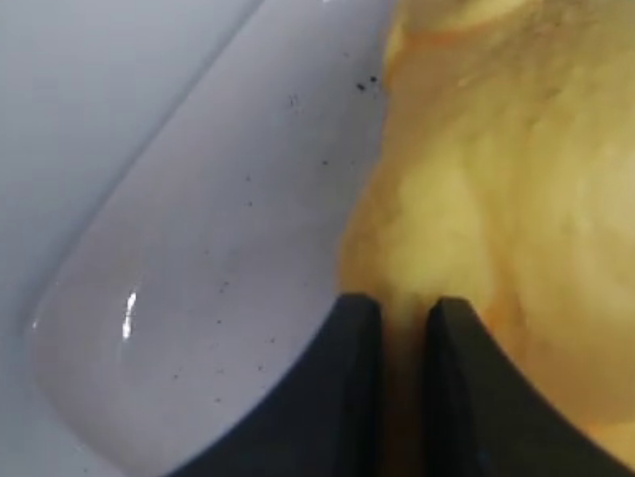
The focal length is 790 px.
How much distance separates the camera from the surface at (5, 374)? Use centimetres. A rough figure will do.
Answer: Roughly 36 centimetres.
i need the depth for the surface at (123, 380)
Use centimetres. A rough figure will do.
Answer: About 36 centimetres.
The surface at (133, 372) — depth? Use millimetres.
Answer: Somewhere near 362 millimetres.
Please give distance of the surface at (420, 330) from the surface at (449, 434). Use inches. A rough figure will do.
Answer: Somewhere around 1 inch.
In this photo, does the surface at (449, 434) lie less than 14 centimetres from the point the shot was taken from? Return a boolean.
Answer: True
